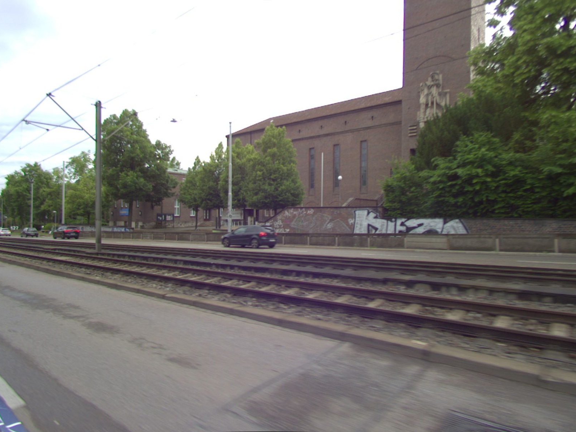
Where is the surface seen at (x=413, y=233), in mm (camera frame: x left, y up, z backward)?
(-7237, -1013, -21259)

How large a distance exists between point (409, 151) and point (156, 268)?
3891 centimetres

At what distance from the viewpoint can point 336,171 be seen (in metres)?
54.5

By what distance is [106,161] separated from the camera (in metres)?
43.6

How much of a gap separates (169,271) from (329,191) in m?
45.5

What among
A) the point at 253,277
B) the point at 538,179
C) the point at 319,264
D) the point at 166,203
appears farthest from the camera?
the point at 166,203

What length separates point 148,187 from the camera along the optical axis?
1777 inches

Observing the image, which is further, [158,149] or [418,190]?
[158,149]

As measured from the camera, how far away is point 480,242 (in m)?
17.4

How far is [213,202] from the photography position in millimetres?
42964

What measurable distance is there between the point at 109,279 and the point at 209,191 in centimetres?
3380

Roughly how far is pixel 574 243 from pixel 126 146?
4563cm

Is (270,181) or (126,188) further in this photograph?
(126,188)

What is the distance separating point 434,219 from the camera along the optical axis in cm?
2140

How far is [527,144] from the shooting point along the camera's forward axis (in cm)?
2018

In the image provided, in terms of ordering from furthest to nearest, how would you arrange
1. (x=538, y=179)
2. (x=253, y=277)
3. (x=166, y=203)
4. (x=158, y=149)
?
(x=166, y=203)
(x=158, y=149)
(x=538, y=179)
(x=253, y=277)

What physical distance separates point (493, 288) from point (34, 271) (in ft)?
45.3

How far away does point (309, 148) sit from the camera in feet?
189

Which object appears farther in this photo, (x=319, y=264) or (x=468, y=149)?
(x=468, y=149)

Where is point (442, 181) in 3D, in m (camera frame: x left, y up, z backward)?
(-8.25, 1.77, -19.71)

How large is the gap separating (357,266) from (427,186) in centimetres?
1104

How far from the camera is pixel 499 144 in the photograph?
63.5 ft

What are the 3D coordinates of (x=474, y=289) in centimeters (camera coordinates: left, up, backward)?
(-357, -136, -709)
